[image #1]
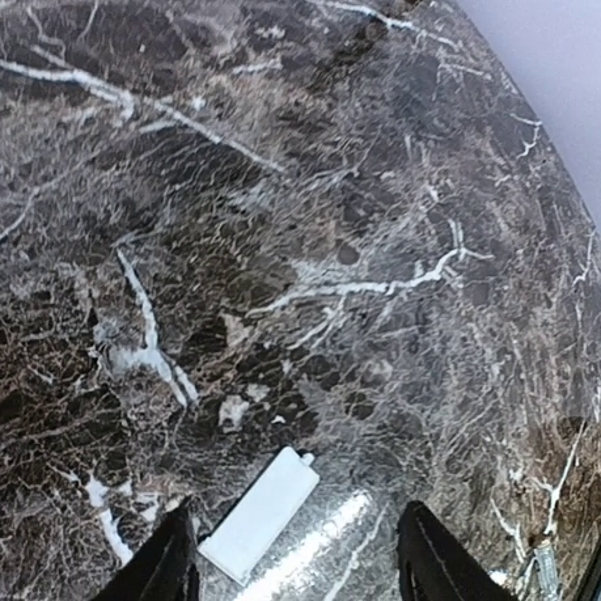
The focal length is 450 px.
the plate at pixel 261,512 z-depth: 17.5 centimeters
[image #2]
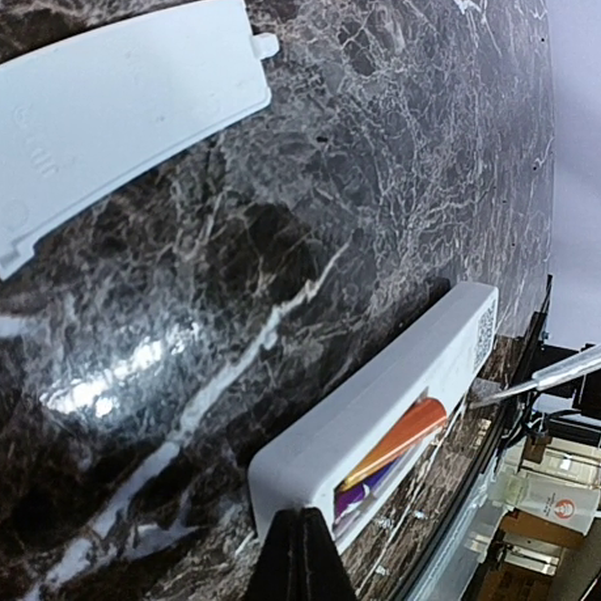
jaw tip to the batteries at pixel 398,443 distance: 3.6 centimeters
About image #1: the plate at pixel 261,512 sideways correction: Left 1.5 centimeters
